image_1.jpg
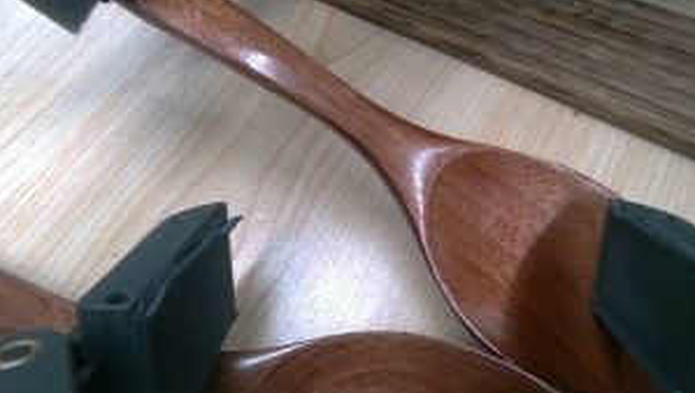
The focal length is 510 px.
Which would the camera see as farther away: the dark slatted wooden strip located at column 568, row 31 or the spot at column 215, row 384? the dark slatted wooden strip located at column 568, row 31
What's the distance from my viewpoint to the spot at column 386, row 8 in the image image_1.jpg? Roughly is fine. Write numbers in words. fifteen centimetres
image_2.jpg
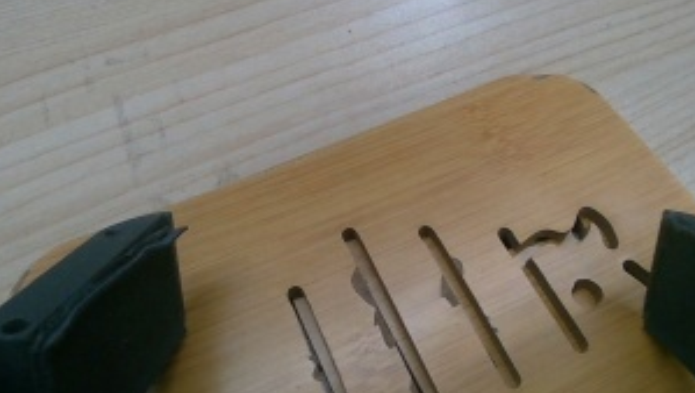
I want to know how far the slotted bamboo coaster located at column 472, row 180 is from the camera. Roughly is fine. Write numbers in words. twelve centimetres
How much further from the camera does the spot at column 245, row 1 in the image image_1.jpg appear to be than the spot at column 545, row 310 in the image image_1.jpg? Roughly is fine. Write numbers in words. seven centimetres
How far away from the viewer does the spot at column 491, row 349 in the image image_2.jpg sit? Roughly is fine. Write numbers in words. ten centimetres
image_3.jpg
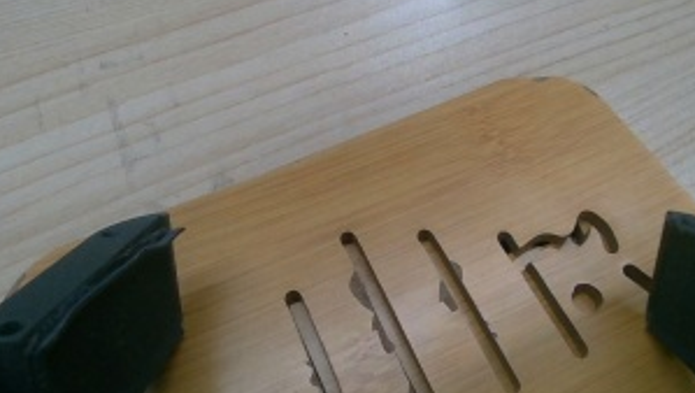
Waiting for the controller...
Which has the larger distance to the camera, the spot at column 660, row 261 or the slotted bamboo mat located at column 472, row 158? the slotted bamboo mat located at column 472, row 158
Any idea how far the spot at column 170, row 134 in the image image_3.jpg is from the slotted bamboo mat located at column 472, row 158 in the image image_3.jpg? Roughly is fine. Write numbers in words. eight centimetres
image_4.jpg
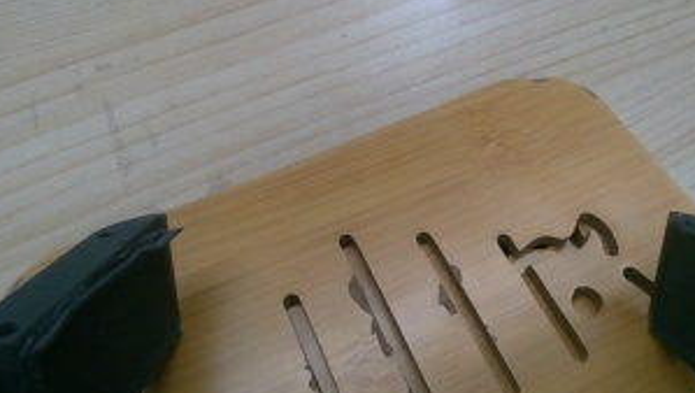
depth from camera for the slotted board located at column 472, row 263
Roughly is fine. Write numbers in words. ten centimetres
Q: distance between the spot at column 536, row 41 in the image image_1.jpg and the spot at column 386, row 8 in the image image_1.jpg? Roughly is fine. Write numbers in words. four centimetres
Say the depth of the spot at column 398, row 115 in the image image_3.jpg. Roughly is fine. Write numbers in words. fourteen centimetres
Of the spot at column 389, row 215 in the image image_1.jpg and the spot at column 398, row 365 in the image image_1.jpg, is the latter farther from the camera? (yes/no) no
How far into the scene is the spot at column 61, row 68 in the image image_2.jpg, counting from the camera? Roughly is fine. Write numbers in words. fifteen centimetres
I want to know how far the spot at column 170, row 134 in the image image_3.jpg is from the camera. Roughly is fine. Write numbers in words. thirteen centimetres
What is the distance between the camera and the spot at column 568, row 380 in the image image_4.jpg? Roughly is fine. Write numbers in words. nine centimetres
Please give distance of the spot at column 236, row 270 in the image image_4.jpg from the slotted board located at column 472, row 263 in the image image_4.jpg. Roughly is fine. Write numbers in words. five centimetres
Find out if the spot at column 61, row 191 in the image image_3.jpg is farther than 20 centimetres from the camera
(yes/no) no
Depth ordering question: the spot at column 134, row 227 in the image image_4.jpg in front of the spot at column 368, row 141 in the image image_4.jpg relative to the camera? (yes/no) yes
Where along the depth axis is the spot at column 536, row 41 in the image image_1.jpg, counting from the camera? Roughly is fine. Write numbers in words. fourteen centimetres
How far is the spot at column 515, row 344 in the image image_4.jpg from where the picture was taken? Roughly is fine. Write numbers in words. ten centimetres
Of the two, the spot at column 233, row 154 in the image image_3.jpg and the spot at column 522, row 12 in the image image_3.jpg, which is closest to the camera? the spot at column 233, row 154 in the image image_3.jpg
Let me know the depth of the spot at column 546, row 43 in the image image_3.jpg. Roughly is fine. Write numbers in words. fifteen centimetres
